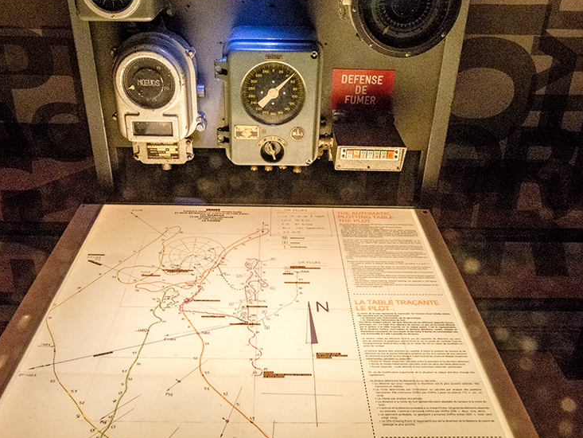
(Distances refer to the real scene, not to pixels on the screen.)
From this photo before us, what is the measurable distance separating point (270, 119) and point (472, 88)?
3.59 ft

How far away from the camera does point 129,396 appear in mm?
1114

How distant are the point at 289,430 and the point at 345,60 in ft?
3.68

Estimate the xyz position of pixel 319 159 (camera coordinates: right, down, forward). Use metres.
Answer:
(0.10, -0.21, 1.81)

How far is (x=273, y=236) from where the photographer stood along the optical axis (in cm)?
162

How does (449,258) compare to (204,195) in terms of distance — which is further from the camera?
(204,195)

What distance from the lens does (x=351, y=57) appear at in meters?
1.65

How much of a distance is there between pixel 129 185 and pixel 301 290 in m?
0.80

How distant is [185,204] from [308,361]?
787 millimetres

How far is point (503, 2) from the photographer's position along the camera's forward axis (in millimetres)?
2077

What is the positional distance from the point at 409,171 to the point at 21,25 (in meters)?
1.65

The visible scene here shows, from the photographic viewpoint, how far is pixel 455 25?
5.24ft

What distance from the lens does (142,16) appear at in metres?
1.44

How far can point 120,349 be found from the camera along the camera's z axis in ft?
4.02

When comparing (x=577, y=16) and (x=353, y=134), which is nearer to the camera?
(x=353, y=134)

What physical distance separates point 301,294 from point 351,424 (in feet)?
1.32

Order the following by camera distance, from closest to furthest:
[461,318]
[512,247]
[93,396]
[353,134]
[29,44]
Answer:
1. [93,396]
2. [461,318]
3. [353,134]
4. [29,44]
5. [512,247]

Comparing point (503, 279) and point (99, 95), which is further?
point (503, 279)

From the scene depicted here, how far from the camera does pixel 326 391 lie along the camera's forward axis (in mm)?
1146

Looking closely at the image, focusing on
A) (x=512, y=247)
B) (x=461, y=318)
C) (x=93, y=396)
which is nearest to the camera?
(x=93, y=396)

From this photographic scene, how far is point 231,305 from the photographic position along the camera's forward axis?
1.36m

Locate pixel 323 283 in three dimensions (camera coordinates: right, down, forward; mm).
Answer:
(88, 180, 1437)

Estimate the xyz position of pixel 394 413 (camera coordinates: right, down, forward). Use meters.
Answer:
(0.22, 0.41, 1.11)
